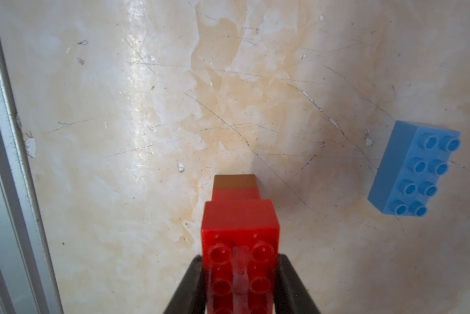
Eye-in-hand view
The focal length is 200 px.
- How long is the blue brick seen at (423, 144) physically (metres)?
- Estimated 0.065 m.
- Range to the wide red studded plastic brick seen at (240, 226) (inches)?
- It's about 3.1 in away.
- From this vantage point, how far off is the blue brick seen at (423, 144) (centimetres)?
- I'd say 13.5 cm.
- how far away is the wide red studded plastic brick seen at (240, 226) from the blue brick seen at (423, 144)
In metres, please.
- I'd say 0.139 m.
